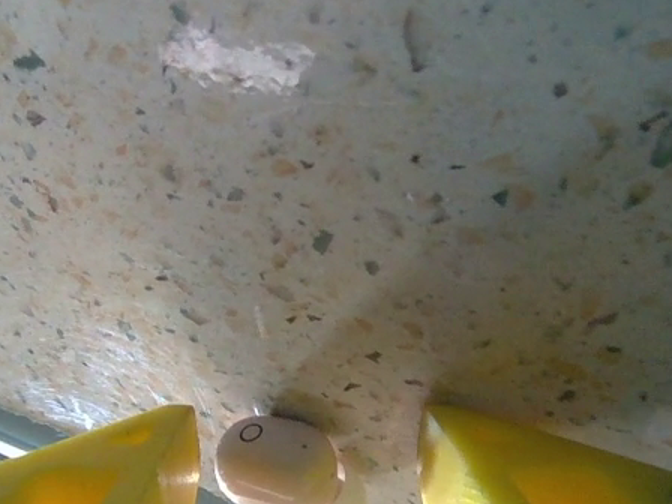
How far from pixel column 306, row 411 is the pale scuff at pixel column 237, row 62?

The pale scuff at pixel column 237, row 62 and pixel column 306, row 411 sit about 6.1 cm from each other.

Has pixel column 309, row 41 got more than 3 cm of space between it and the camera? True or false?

True.

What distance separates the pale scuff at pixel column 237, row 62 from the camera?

In this image, the depth of the pale scuff at pixel column 237, row 62 is roughly 6.7 cm.

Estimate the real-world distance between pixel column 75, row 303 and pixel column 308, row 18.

Pixel column 75, row 303 and pixel column 308, row 18 are 7.4 cm apart.

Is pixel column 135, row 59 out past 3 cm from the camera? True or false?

True.

